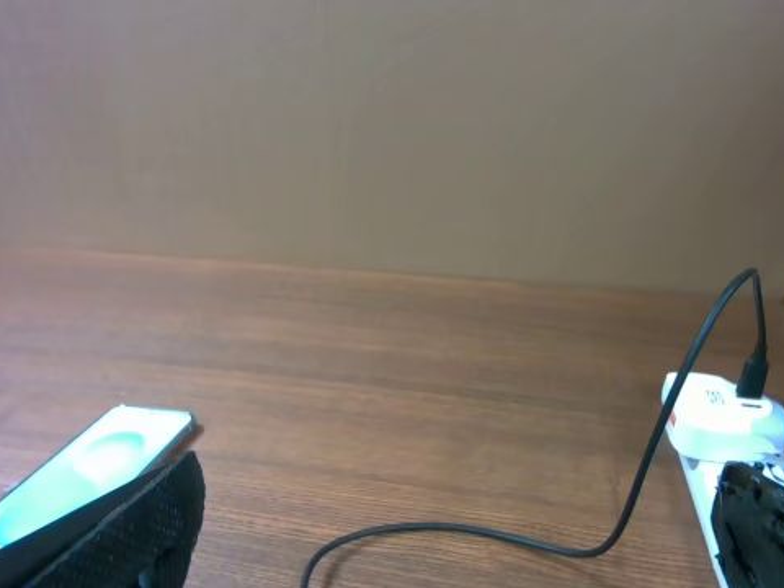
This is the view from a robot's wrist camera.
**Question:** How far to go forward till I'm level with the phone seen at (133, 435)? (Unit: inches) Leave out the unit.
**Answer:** 8.6

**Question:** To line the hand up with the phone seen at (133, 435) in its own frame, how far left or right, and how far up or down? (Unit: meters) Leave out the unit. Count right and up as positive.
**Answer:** [-0.229, -0.170]

